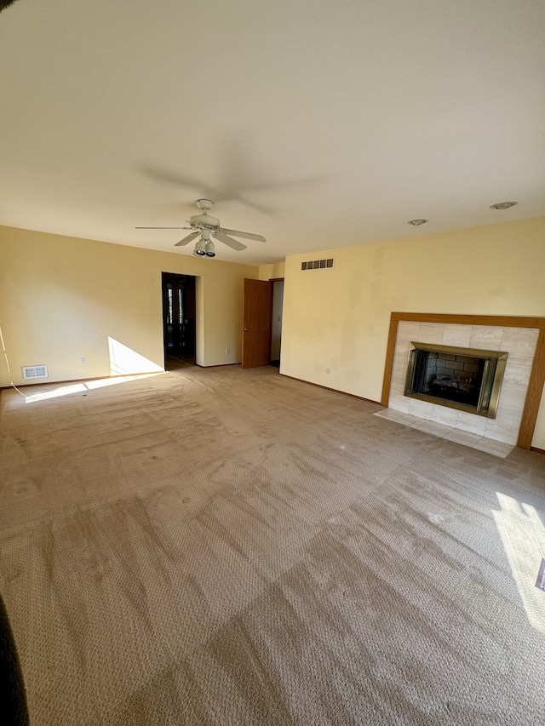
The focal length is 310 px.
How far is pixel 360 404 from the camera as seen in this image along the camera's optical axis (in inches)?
176

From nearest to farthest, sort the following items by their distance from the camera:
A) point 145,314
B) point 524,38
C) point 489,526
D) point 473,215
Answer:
point 524,38 < point 489,526 < point 473,215 < point 145,314

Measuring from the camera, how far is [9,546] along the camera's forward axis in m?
1.72

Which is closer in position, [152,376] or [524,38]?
[524,38]

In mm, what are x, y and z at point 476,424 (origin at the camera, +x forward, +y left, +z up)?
(3525, -2352, -707)

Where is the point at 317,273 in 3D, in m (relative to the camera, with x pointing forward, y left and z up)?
(5.20, -0.76, 1.52)

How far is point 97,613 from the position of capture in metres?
1.40

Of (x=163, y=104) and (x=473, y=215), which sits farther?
(x=473, y=215)

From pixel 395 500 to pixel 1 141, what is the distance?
3684 mm

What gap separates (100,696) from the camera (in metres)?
1.13

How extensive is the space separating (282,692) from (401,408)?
11.8 feet

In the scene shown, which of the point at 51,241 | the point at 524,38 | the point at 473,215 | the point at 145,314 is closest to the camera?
the point at 524,38

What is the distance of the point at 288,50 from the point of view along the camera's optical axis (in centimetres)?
133

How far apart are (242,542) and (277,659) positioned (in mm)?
613

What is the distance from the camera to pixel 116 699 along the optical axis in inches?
44.4

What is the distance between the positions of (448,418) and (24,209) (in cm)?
549

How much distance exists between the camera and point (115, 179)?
2533 mm

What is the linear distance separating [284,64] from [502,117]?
48.1 inches

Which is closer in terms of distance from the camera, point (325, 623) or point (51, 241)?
point (325, 623)

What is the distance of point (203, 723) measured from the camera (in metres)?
1.07

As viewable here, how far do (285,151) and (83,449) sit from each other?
9.67 ft

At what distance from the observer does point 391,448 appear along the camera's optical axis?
306 centimetres

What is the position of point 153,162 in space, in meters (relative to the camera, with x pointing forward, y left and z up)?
(2.24, 0.87, 1.47)
